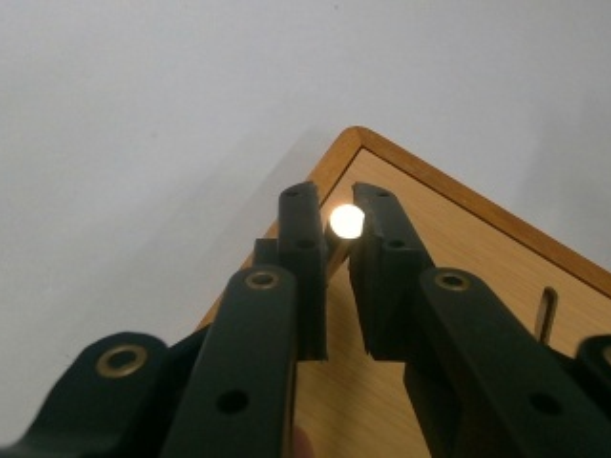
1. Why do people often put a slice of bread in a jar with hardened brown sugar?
The sugar takes up moisture from the bread, which makes it soft again.
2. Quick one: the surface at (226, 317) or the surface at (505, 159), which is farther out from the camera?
surface at (505, 159)
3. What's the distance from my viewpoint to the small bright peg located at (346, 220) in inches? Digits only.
3.6
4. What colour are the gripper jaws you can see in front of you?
Black or very dark grey
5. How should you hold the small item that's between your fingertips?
Gently but firmly, keeping it upright
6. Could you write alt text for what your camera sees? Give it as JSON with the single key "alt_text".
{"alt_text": "Dark gripper jaws around a small peg with a bright top, above a wooden board with a raised rim on a pale surface."}
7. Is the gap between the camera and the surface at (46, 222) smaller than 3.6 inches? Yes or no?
No
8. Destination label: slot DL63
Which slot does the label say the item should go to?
The label says it should go to slot DL63.
